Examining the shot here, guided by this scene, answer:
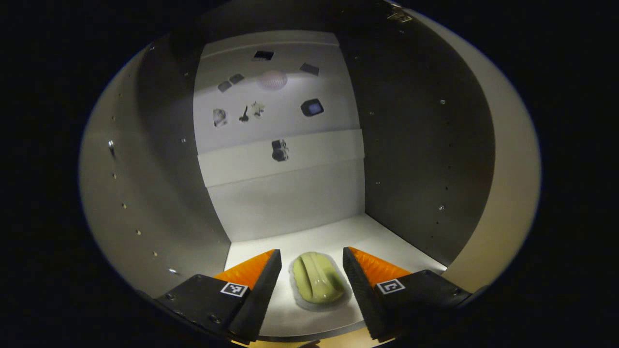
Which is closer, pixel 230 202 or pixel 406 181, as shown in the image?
pixel 406 181

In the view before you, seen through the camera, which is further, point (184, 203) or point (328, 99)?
point (328, 99)

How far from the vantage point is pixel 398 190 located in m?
0.252

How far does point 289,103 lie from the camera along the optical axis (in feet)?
0.910

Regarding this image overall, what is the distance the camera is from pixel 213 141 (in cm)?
25.6

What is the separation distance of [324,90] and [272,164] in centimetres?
21.0

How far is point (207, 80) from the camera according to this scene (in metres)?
0.217

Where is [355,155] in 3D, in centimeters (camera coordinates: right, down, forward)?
(10.6, -5.2, 33.1)

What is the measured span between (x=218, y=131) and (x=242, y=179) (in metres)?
0.121

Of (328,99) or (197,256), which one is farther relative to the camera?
(328,99)

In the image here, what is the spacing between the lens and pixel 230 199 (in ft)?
0.943

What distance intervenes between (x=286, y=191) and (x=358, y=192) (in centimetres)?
17.3

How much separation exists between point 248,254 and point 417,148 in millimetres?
379

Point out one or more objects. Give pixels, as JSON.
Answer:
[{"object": "cabinet", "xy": [159, 193]}]

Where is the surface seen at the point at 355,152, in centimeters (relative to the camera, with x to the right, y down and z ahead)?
(10.5, -6.1, 32.9)

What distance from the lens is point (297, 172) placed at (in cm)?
30.9

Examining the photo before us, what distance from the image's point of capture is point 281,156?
0.293 metres

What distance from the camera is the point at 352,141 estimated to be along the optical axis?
0.322m
